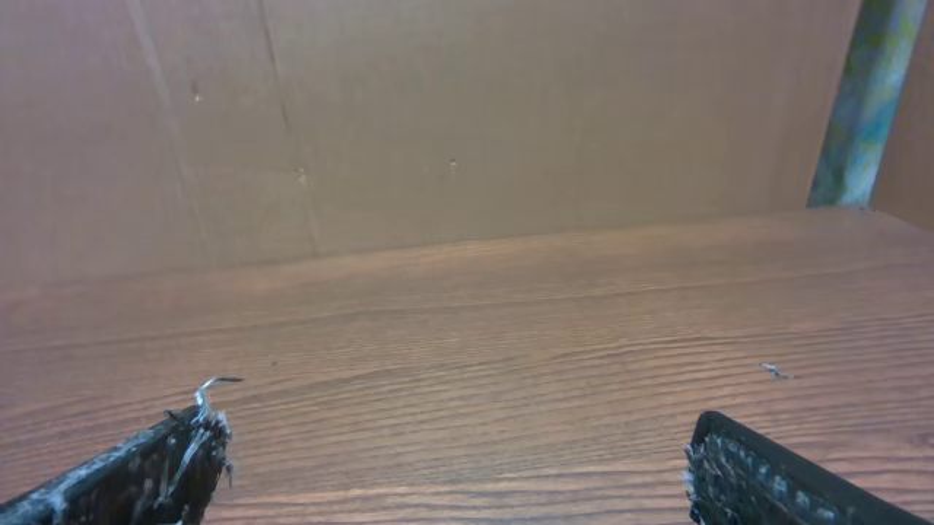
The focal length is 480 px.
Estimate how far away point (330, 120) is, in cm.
56.9
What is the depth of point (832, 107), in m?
0.576
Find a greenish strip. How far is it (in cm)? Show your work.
Position in the image: (874, 88)
Endpoints: (837, 94), (896, 111)
Span in the image = sqrt((896 - 837)^2 + (111 - 94)^2) = 61 px
Actual span: about 7.4 cm
Distance from the camera = focal length * actual span / span in the image = 480 * 7.4 / 61 = 58.2 cm
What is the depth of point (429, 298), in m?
0.510
